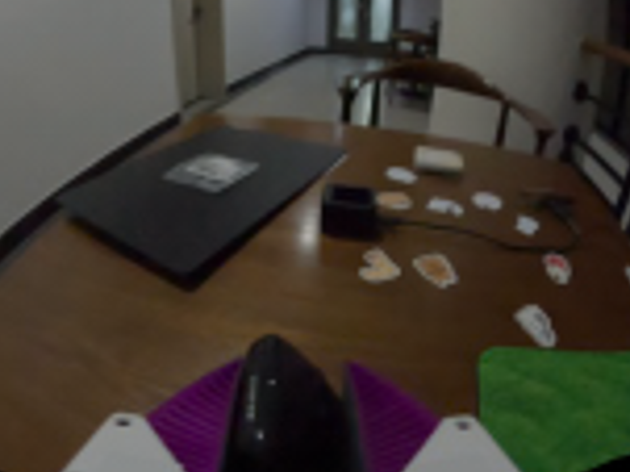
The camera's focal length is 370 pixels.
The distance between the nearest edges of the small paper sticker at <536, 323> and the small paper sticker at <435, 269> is 5.9 cm.
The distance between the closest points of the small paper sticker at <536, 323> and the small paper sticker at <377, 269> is 10.5 cm.
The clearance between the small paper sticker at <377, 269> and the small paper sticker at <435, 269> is 2.0 cm.
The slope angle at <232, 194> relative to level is 3°.
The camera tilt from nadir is 55°.
